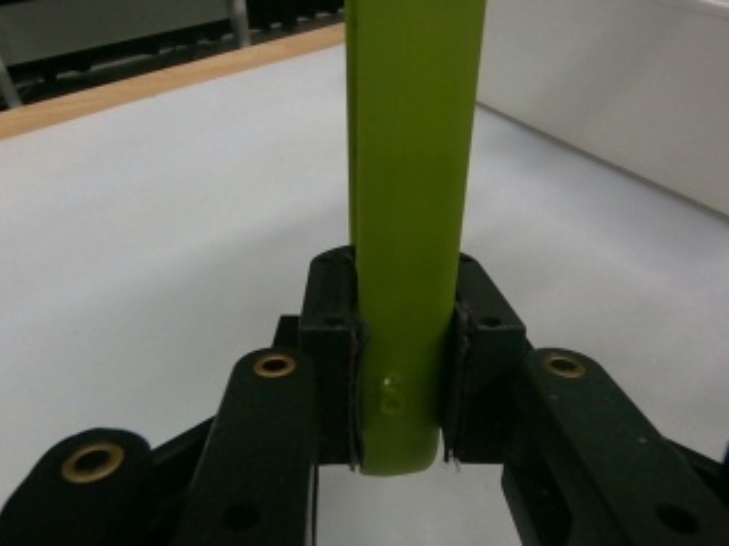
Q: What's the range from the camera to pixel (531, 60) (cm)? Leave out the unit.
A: 30.4
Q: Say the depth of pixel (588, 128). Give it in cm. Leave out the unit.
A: 29.8
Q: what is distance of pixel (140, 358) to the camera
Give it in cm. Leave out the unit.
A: 19.2
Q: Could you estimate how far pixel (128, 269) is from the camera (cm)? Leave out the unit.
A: 22.9
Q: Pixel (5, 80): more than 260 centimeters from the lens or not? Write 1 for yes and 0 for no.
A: 0
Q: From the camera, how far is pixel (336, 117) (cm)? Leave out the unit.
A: 34.3
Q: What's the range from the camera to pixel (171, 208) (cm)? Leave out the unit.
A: 26.4
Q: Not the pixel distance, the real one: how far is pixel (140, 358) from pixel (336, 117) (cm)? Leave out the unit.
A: 21.9
